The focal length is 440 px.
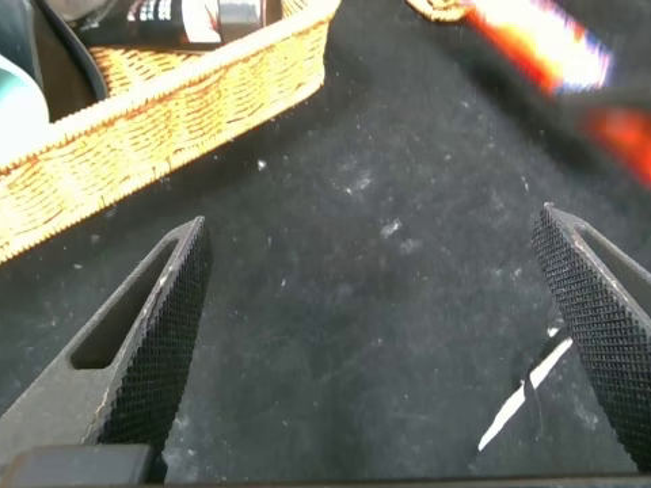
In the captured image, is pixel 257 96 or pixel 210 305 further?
pixel 257 96

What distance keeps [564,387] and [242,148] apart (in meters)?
0.230

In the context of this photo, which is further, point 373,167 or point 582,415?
point 373,167

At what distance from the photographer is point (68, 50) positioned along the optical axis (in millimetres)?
242

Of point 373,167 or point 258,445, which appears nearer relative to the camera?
point 258,445

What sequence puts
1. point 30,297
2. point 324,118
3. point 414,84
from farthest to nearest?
point 414,84
point 324,118
point 30,297

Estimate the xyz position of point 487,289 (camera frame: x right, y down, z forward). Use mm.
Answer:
(94, 26, 250)

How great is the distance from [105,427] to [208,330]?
163 mm

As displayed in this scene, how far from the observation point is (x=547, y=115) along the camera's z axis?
0.316 meters

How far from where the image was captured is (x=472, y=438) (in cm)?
21.5

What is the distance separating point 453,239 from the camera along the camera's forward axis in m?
0.262

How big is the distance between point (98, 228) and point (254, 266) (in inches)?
3.44

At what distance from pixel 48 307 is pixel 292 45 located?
190 mm

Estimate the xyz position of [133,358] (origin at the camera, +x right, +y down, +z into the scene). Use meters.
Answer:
(-0.033, 0.020, 0.077)

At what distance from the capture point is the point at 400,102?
30.3 cm

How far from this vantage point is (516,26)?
0.249 m

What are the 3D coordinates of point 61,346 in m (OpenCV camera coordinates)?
(-0.128, 0.050, 0.216)

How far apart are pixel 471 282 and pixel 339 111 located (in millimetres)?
140

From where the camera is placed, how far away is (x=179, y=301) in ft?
0.318

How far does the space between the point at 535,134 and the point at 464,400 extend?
0.641 ft

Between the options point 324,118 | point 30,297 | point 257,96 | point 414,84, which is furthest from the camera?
point 414,84

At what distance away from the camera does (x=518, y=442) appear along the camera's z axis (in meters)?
0.216

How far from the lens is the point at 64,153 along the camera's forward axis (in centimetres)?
19.8
